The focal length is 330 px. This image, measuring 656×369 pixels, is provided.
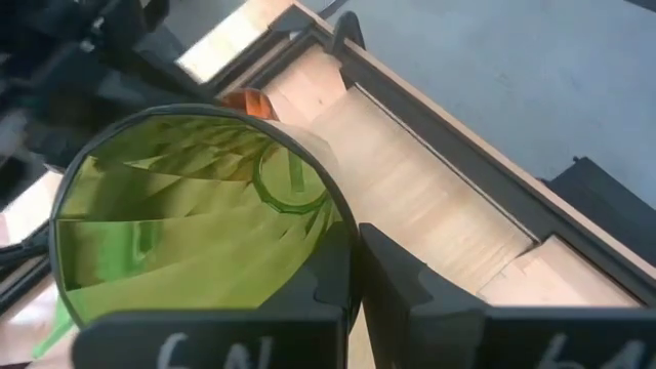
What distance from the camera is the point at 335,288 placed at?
0.06 meters

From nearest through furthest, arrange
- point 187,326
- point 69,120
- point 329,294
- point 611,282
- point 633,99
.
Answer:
point 187,326, point 329,294, point 69,120, point 611,282, point 633,99

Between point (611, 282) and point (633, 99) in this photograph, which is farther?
point (633, 99)

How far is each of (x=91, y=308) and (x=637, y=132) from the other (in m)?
1.48

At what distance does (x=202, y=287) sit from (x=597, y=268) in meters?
0.36

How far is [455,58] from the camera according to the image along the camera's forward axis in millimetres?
1376

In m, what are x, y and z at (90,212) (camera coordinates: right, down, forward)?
(-0.085, 0.010, 0.119)

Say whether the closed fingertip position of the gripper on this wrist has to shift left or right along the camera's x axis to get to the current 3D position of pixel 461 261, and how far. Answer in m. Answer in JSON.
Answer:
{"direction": "right", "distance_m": 0.081}

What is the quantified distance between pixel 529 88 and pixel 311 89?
1.10 m

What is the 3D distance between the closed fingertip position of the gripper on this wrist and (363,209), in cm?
15.3

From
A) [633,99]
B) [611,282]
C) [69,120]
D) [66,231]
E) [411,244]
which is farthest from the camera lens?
[633,99]

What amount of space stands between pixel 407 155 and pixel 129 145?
0.20 metres

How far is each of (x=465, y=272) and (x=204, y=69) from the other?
1.724ft

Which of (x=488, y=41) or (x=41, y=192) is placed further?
(x=488, y=41)

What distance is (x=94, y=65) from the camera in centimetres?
17.3

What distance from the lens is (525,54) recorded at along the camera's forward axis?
129.1 cm

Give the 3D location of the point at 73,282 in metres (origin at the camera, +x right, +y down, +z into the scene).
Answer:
(-0.086, 0.033, 0.112)

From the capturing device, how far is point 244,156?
0.485ft

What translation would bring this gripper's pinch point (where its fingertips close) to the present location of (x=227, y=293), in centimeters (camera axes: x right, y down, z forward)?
(-5.0, 2.4, 2.3)

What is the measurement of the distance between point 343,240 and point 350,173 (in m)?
0.19

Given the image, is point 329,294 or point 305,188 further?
point 305,188

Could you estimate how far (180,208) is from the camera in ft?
0.46

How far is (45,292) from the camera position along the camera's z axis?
1.703ft

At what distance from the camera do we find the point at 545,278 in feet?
1.07

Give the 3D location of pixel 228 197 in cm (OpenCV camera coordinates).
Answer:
(-4.5, 0.5, 15.1)

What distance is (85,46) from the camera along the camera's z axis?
0.17 metres

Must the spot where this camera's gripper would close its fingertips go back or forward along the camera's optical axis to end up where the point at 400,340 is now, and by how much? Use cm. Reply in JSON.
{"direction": "back", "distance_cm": 4.3}
